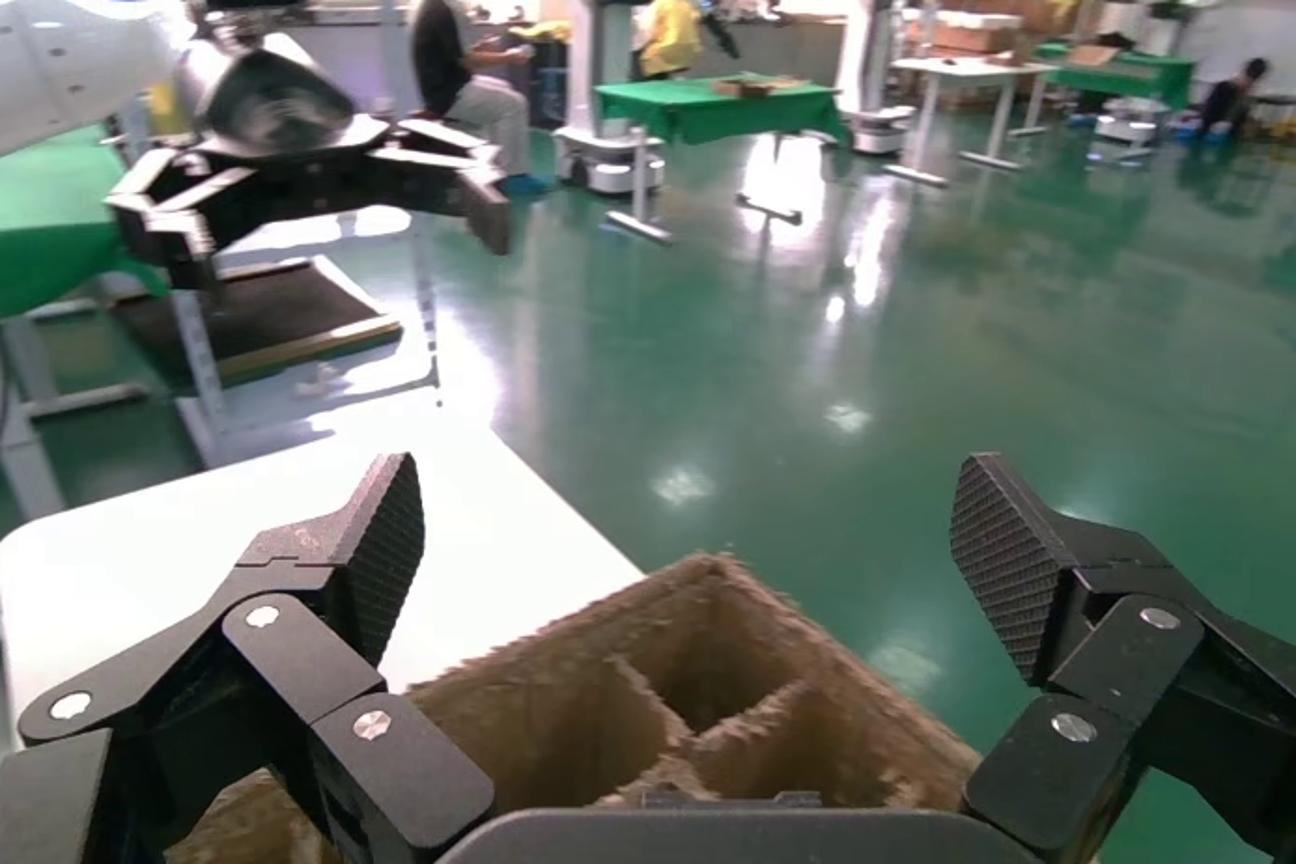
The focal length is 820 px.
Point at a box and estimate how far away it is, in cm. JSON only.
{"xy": [684, 687], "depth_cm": 52.9}
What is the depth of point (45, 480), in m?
1.477
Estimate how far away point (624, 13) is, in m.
4.373
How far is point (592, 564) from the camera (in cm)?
93.0
